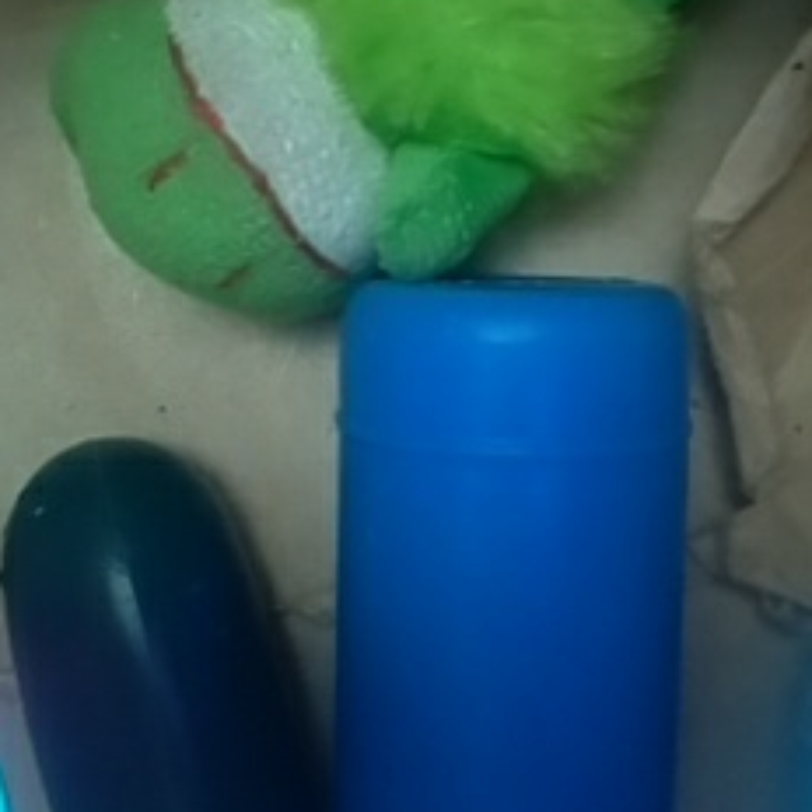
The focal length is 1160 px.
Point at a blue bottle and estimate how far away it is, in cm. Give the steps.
Location: (516, 411)
Edge pixels: (339, 691), (678, 697)
Size in the image = sqrt((678 - 339)^2 + (697 - 691)^2) = 339 px
Physical size: about 3.1 cm
Depth = focal length * physical size / size in the image = 1160 * 3.1 / 339 = 10.6 cm
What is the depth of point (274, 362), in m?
0.13
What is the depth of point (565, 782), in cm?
10.0
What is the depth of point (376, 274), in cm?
10.9
